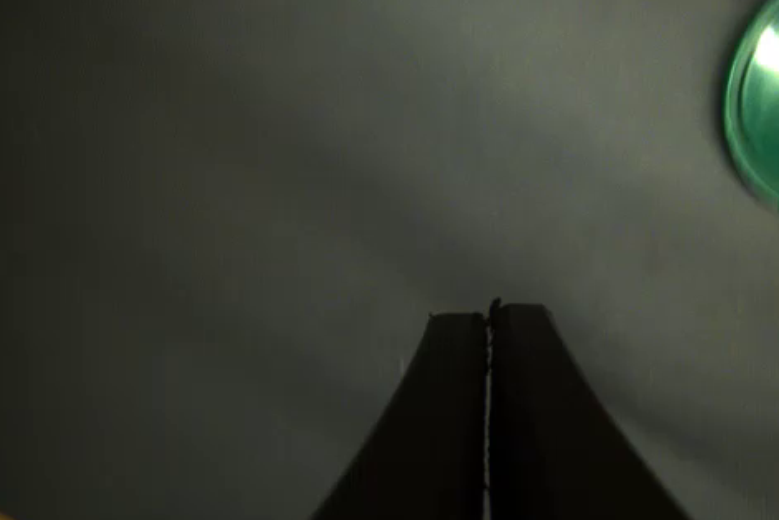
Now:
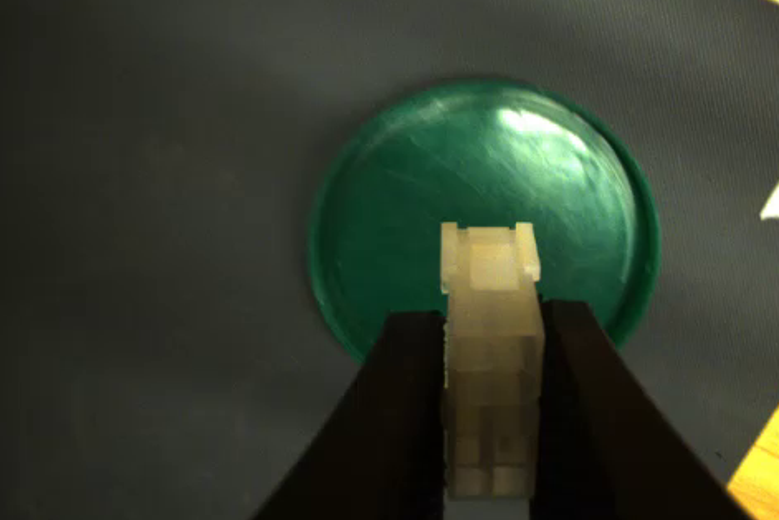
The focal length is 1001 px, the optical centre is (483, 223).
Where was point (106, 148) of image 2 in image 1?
out of view
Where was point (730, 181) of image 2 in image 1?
out of view
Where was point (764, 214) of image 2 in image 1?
out of view
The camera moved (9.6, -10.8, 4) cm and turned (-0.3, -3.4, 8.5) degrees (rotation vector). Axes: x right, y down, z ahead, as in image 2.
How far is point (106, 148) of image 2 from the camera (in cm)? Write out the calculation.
In image 1: out of view, so can't triangulate
Depth by eye ~ 21.3 cm
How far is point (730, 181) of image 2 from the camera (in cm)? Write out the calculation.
In image 1: out of view, so can't triangulate
Depth by eye ~ 21.8 cm
